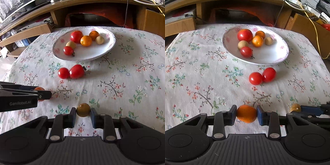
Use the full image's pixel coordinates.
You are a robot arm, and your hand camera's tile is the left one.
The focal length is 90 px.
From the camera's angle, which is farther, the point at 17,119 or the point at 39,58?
the point at 39,58

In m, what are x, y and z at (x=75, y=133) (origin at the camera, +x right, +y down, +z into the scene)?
(-0.012, 0.092, 0.155)

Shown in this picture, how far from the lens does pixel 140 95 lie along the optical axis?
0.166 metres

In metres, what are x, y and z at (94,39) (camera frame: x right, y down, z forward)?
(0.036, -0.136, 0.272)

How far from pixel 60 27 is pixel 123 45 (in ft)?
1.115

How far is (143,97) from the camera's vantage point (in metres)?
0.161

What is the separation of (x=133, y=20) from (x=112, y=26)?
0.170 metres

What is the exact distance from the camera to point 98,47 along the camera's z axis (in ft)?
0.849

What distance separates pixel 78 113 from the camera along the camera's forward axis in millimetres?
134

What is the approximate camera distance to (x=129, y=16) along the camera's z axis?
39.4 centimetres

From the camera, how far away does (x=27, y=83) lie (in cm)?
24.7

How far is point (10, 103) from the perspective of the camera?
0.275 ft

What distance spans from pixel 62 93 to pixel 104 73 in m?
0.107

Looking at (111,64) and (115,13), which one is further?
(115,13)

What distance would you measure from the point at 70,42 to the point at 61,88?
141 millimetres

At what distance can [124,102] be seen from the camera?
0.547 ft
